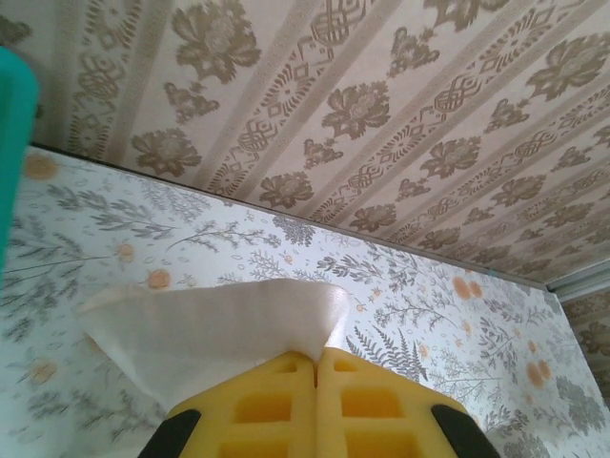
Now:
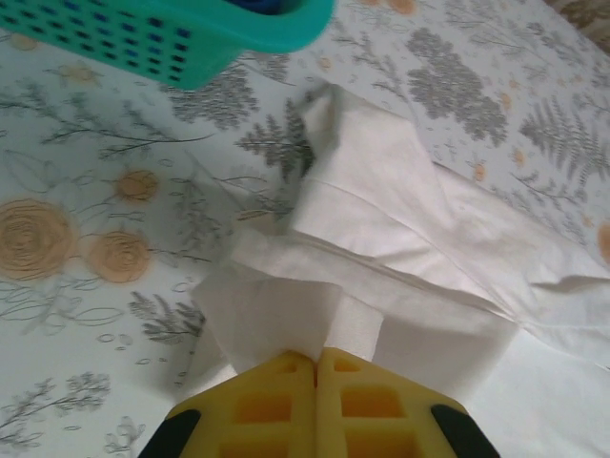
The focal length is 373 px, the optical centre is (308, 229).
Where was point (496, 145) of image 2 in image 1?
hidden
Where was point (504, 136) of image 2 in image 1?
hidden
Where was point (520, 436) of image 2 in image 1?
out of view
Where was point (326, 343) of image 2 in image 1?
moved
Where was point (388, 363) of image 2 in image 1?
out of view
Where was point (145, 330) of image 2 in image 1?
out of view
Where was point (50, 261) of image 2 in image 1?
out of view
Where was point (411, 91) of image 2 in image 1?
hidden
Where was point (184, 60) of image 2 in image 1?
out of view
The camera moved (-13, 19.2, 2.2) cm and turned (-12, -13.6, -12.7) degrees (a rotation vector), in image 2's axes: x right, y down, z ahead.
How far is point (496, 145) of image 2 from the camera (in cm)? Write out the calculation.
In image 1: hidden, so can't triangulate
Estimated depth ≈ 34.2 cm
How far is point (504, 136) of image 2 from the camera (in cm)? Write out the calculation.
In image 1: hidden, so can't triangulate
Estimated depth ≈ 35.1 cm
